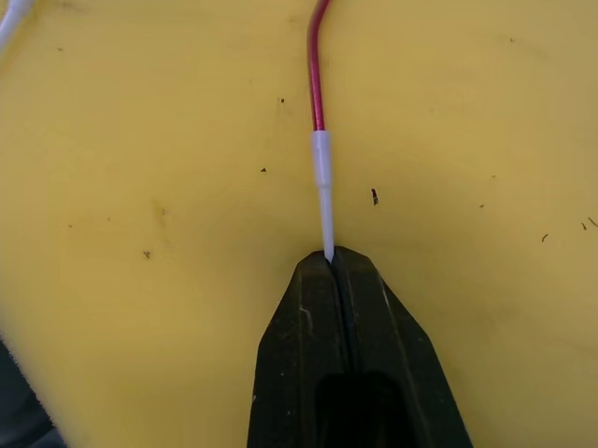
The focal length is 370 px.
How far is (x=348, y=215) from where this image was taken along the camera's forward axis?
0.104 meters

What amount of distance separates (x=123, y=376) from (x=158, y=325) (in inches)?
0.62

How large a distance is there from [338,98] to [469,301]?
0.228 feet

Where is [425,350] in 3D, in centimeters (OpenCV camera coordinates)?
(2.3, 2.3, 6.5)

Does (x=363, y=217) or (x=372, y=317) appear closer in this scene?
(x=372, y=317)

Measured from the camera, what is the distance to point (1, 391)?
0.090m

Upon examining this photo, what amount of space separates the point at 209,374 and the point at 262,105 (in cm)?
7.6

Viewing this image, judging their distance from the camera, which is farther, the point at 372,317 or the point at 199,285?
the point at 199,285

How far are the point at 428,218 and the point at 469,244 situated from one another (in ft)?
0.046

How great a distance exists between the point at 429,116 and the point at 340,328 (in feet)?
0.240

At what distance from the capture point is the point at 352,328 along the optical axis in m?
0.067

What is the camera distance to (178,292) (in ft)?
0.327

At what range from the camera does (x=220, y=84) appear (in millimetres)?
107

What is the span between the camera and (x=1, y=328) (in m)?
0.095

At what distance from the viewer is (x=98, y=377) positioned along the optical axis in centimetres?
9.6

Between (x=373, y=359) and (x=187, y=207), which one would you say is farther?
(x=187, y=207)

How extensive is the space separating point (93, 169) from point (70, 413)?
0.216 ft

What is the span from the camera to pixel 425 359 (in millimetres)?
63

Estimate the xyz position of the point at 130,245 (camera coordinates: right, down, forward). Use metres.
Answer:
(-0.047, 0.007, 0.101)

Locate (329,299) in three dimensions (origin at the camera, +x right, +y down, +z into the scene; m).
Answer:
(0.006, 0.016, 0.073)

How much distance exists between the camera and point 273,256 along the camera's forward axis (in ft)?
0.332
